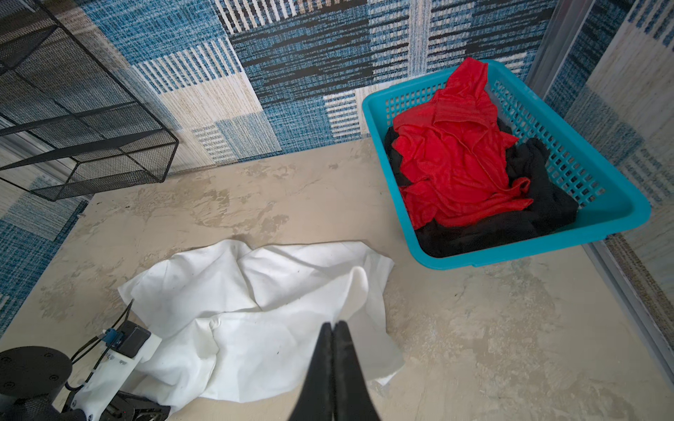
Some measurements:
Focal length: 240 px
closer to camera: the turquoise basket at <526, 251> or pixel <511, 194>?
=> The turquoise basket at <526, 251>
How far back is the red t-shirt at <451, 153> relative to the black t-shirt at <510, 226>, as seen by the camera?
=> About 6.5 cm
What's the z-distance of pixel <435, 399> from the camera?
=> About 29.4 cm
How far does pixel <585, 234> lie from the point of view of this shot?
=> About 25.7 cm
